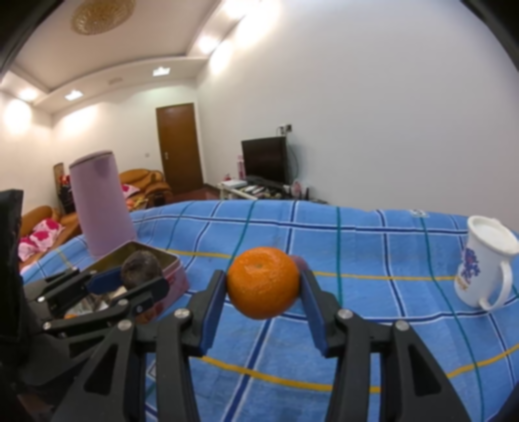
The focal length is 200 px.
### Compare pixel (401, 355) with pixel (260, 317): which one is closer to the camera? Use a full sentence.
For pixel (401, 355) versus pixel (260, 317), closer to the camera is pixel (401, 355).

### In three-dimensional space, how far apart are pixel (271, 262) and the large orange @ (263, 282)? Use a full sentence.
Taking depth into account, pixel (271, 262) and the large orange @ (263, 282) are 0.5 inches apart.

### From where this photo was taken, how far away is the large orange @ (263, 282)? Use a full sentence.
The camera is separated from the large orange @ (263, 282) by 4.1 inches.

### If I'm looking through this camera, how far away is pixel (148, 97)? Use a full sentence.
Seen from the camera, pixel (148, 97) lies at a depth of 123.7 inches.

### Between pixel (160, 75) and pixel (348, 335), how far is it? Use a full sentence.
As the crow flies, pixel (348, 335) to pixel (160, 75) is 188.9 inches.

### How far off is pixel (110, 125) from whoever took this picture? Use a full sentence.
From the lens, pixel (110, 125) is about 113.7 inches away.

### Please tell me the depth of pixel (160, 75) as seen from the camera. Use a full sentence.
Along the camera's viewing axis, pixel (160, 75) is 115.3 inches out.

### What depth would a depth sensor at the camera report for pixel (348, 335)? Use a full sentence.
As far as I can tell, pixel (348, 335) is 2.4 inches from the camera.

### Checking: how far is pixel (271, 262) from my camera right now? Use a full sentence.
Relative to the camera, pixel (271, 262) sits at a depth of 4.5 inches.

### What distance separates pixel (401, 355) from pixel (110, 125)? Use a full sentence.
Pixel (110, 125) lies at a distance from pixel (401, 355) of about 188.6 inches.

